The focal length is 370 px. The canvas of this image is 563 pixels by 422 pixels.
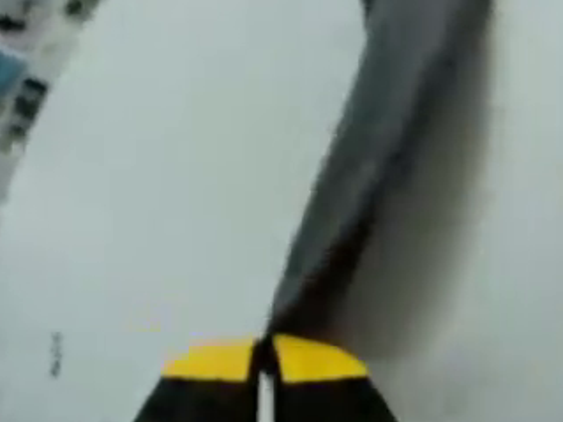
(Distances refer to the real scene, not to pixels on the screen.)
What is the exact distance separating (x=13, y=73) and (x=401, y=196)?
7.583 ft

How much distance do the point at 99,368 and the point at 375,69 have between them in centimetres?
36.2

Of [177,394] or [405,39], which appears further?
[405,39]

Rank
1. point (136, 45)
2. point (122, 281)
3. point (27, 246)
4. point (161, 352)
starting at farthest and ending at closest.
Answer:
point (27, 246), point (136, 45), point (122, 281), point (161, 352)

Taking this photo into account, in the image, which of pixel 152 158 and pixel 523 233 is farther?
pixel 152 158

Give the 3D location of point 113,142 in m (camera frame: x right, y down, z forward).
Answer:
(-0.210, -0.084, 0.432)

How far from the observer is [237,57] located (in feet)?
1.023

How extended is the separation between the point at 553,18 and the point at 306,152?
17.6cm

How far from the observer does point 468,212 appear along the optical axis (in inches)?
6.46

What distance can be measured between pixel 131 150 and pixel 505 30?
0.373 metres

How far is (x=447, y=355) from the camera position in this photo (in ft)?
0.501

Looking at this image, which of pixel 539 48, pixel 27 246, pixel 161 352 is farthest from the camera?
pixel 27 246

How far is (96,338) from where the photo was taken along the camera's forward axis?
1.131 feet

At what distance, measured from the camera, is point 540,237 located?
0.456 ft

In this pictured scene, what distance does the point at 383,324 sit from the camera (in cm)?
17.7

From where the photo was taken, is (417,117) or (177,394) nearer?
(177,394)

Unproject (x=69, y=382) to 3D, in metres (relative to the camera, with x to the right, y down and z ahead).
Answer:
(-0.248, 0.212, 0.365)

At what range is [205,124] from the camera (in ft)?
1.025

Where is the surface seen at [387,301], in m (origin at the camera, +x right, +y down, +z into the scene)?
(0.053, 0.045, 0.179)

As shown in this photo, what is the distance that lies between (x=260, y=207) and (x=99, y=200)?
0.261 meters

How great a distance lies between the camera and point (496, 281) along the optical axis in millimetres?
148

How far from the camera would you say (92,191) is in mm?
433

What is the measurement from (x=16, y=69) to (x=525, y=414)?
7.861ft
